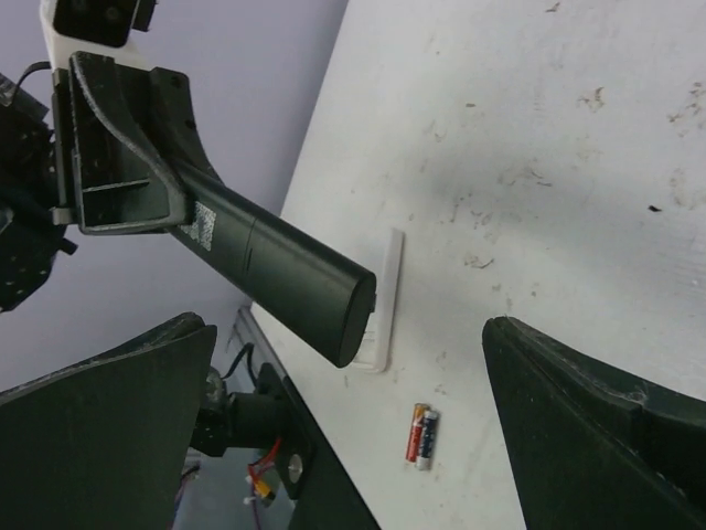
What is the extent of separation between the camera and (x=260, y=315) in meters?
0.752

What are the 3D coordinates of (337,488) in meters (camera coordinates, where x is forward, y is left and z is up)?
(0.451, 0.015, -0.211)

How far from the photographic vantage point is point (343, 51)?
69.9 centimetres

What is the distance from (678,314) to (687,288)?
0.51 inches

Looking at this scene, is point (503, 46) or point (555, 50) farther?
point (503, 46)

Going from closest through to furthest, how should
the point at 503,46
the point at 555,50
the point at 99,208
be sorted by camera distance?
the point at 99,208, the point at 555,50, the point at 503,46

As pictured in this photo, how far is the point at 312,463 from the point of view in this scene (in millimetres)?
501

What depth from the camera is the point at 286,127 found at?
0.779 metres

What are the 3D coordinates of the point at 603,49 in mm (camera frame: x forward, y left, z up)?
(300, -159, 137)

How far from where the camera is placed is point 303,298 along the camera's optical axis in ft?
0.594

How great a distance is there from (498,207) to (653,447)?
0.984 feet

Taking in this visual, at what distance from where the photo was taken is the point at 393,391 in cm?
41.2

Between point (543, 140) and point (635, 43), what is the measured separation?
0.248 feet

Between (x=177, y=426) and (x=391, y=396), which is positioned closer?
(x=177, y=426)

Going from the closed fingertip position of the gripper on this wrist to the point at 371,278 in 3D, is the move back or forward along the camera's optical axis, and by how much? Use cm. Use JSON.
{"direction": "forward", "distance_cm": 2.0}

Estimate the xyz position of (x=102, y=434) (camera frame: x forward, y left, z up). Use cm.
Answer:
(8.4, 4.4, -3.0)

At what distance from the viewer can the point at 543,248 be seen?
30.6 cm

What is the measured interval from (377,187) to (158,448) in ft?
1.421

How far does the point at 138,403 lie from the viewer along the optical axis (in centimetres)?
9.8

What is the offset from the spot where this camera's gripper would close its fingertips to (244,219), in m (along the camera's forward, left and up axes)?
(0.056, 0.044, 0.038)

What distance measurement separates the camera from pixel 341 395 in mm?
484

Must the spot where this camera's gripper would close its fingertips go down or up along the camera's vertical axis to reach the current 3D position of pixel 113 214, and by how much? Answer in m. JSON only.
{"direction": "up", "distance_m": 0.046}

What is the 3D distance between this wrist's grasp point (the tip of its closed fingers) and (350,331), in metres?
0.024

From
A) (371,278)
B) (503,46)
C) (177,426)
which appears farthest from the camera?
(503,46)

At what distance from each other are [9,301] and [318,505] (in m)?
0.329

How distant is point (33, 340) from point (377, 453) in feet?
1.945
